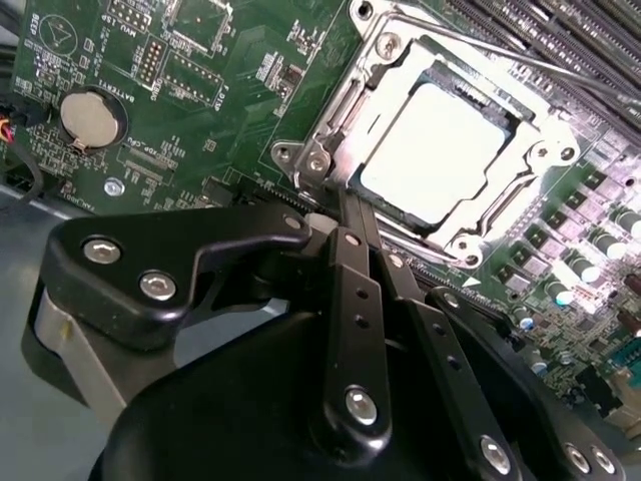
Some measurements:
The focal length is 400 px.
Please tell me the depth of the green motherboard at pixel (201, 131) as seen from the camera.
A. 14.8 centimeters
B. 51.2 centimeters
C. 8.0 centimeters
D. 27.6 centimeters
=> A
From the camera's point of view, is the point at (508, 404) or the cpu at pixel (436, 150) farther away?
A. the cpu at pixel (436, 150)
B. the point at (508, 404)
=> A
Find the real distance, not the image one, between the green motherboard at pixel (201, 131) and the thin metal lever at pixel (541, 62).
A. 6.6 centimeters
B. 12.3 centimeters
=> B
distance from the cpu at pixel (436, 150) to the point at (508, 404)?
A. 5.0 centimeters
B. 2.9 centimeters
C. 8.7 centimeters
=> C
The thin metal lever at pixel (541, 62) is how far from the camera?
A. 13.5 centimeters
B. 23.3 centimeters
C. 7.8 centimeters
=> A
Which sits in front relative to the camera, the point at (529, 318) or the point at (518, 199)?
A. the point at (518, 199)
B. the point at (529, 318)
=> A
Give the depth of the point at (81, 293) relative to the camera.
A. 4.5 centimeters
B. 6.7 centimeters
=> B
Please report the distance between the lens and the point at (322, 205).
A. 7.8 centimeters
B. 1.9 centimeters
C. 3.9 centimeters
D. 15.9 centimeters
=> D
